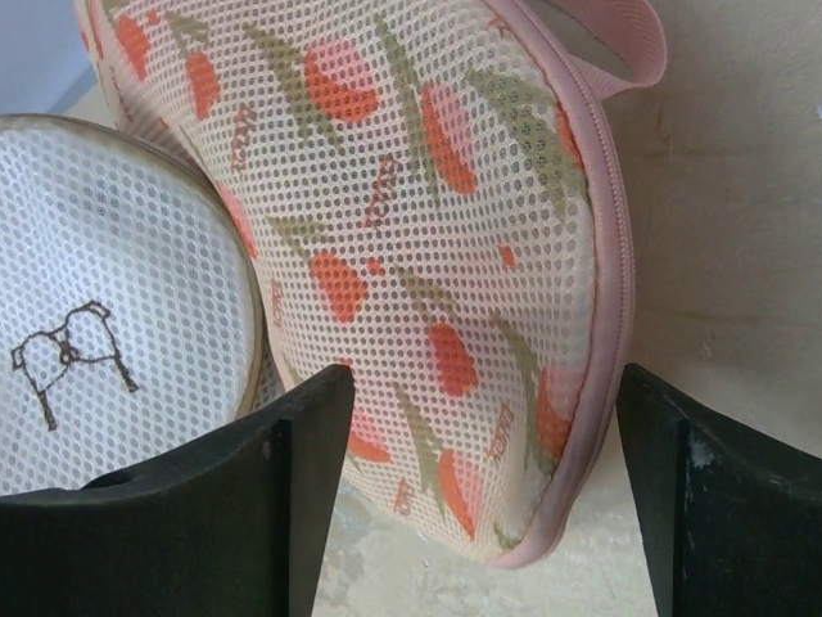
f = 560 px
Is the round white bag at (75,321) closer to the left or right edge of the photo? Left
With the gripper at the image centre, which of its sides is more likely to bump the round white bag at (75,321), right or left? Left
